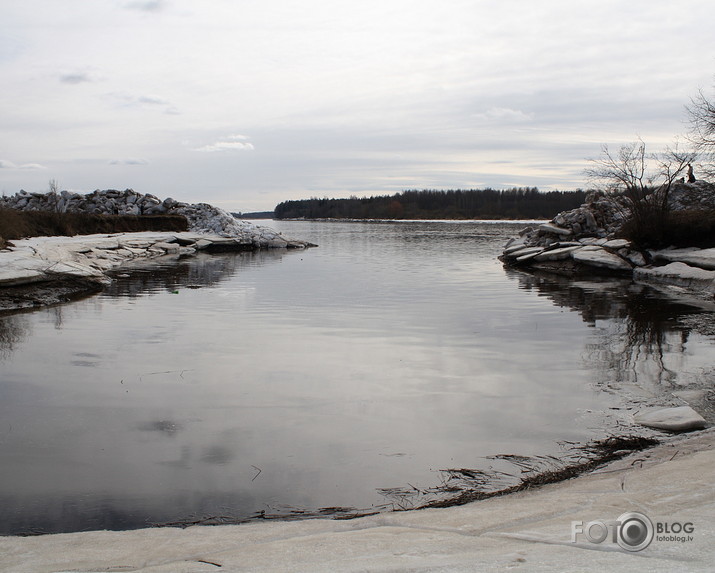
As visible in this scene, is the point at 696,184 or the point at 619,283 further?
the point at 696,184

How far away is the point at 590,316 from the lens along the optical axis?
13242 millimetres

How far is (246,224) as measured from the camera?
45.7 m

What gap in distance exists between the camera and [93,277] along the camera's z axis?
57.6 feet

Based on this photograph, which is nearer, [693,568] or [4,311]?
[693,568]

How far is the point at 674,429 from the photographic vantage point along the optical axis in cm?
586

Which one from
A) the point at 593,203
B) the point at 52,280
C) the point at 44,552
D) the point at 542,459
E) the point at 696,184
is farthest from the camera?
the point at 593,203

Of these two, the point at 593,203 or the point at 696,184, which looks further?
the point at 593,203

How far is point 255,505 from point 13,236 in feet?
84.3

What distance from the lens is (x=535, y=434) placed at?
5840 mm

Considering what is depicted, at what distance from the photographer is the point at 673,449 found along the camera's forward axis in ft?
17.4

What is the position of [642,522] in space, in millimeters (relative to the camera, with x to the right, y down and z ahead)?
(1663, 1377, 3541)

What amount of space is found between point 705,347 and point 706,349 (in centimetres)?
18

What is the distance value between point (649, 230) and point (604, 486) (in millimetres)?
21470

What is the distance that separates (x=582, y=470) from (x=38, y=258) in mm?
16192

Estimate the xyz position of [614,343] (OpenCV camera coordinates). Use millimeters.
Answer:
(4285, 950, 10117)

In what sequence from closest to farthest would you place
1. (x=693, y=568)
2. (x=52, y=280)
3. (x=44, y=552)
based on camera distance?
(x=693, y=568)
(x=44, y=552)
(x=52, y=280)

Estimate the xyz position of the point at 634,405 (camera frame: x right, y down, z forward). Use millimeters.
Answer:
(3060, 1315, 6703)

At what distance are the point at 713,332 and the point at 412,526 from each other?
9.45m

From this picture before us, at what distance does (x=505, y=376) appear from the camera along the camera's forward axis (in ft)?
25.8

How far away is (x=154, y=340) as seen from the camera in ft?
33.5

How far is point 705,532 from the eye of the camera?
127 inches

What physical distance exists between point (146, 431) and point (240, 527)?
7.41ft
